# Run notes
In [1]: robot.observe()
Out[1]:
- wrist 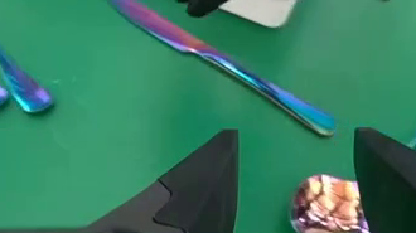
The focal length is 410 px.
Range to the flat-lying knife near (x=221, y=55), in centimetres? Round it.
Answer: 34
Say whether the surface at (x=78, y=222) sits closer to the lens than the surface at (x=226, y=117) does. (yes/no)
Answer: Yes
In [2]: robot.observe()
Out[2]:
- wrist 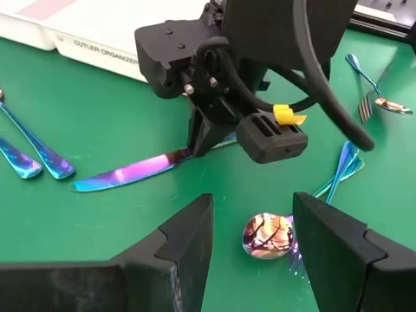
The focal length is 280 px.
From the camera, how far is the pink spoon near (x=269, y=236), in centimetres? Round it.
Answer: 25
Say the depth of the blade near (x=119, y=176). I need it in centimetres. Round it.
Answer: 29
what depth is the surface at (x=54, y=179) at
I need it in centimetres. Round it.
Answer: 28
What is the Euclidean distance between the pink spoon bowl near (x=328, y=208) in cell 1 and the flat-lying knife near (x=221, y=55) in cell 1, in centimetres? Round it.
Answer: 15
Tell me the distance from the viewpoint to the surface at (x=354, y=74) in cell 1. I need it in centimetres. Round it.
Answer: 35
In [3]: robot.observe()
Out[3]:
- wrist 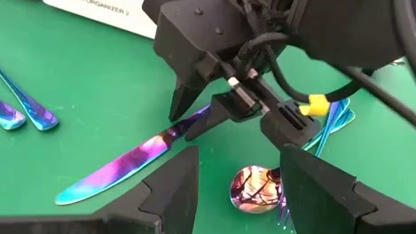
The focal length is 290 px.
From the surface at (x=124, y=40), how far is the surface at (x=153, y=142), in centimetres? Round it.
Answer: 16
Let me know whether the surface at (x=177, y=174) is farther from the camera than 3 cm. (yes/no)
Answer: Yes
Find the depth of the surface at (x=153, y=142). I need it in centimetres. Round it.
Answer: 29
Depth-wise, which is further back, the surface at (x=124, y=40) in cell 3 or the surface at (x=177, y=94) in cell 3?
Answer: surface at (x=124, y=40) in cell 3
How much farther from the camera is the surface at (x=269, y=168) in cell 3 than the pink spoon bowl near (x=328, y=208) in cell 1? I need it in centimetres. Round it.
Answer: 4
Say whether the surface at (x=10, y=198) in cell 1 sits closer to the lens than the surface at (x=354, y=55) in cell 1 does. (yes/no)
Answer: Yes
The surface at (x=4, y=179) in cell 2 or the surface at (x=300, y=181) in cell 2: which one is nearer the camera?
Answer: surface at (x=4, y=179) in cell 2
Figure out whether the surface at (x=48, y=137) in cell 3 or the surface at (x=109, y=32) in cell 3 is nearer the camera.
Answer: surface at (x=48, y=137) in cell 3
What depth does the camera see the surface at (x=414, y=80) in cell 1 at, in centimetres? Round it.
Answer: 35
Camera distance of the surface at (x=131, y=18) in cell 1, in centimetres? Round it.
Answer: 36
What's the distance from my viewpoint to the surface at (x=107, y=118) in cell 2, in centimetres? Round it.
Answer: 34
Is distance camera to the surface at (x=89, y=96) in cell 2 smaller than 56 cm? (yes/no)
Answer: Yes
